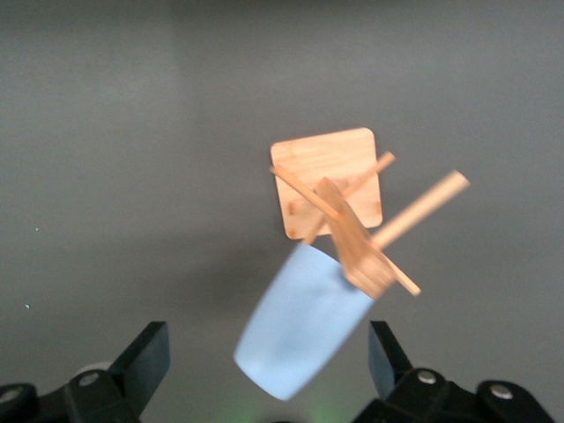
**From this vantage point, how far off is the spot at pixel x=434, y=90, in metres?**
0.521 m

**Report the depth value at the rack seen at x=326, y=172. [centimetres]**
54.3 cm

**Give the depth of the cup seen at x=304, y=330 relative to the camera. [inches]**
9.9 in

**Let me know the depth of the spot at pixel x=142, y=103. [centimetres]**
53.1 cm

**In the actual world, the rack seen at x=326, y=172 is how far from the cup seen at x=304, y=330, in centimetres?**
33.4 cm

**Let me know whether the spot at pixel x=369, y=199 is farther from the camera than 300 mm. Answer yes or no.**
yes

